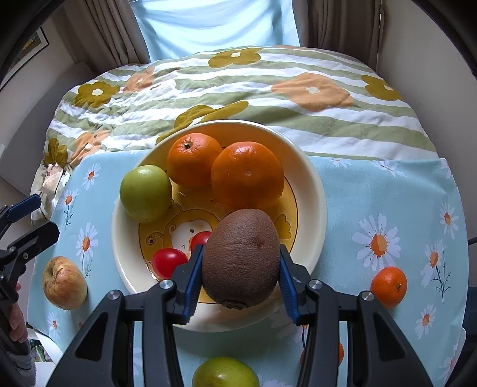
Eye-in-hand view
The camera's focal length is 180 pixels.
In a re-render with exponential distance fog, which would show stronger contrast, the small orange at (191, 156) or the kiwi? the kiwi
Which way should the blue daisy cloth at (376, 216) slide to reach the farther side edge of the photo, right or left? left
A horizontal line sweeps up the photo from the bottom edge. Which of the kiwi or the small orange at (191, 156) does it touch first? the kiwi
